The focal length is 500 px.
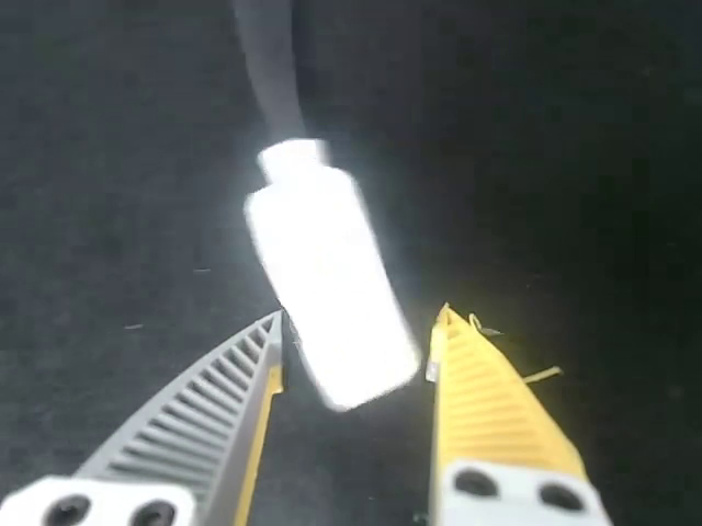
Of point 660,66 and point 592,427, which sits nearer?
point 660,66

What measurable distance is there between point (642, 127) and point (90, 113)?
0.426ft

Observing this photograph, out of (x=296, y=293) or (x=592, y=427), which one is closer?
(x=296, y=293)

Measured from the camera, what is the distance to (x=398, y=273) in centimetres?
13.0

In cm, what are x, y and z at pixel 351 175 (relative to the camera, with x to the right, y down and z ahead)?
(0.3, -1.9, 12.2)

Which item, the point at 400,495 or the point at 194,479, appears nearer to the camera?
the point at 194,479

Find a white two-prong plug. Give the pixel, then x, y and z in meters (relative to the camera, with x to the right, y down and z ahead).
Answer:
(324, 275), at (-0.003, 0.005, 0.111)

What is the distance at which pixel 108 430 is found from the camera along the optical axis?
5.66 inches

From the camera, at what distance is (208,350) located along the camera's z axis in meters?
0.14

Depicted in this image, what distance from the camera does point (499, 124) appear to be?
11.9 centimetres

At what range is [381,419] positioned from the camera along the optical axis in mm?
143

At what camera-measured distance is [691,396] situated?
0.14 meters

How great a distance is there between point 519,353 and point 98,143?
0.12 m

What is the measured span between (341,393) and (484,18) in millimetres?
91

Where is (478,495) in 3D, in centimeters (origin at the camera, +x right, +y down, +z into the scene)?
(2.1, 3.6, 7.5)

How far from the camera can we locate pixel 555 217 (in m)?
0.12

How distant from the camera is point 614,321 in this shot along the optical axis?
0.13 metres

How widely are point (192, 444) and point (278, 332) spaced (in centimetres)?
3.5
